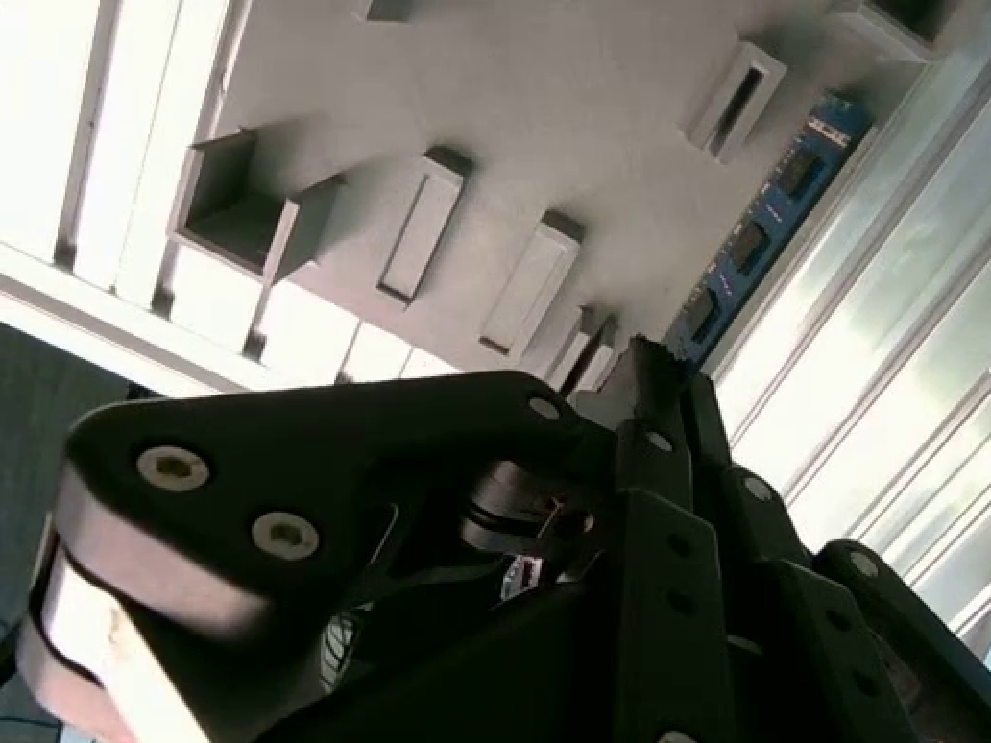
Query: Tell me the distance between the camera and the grey fixture block at [740, 96]. (in meters) Digits only.
Result: 0.244
Query: Is the width of the grey fixture block at [740, 96] above 0.03 metres? (yes/no)
Result: no
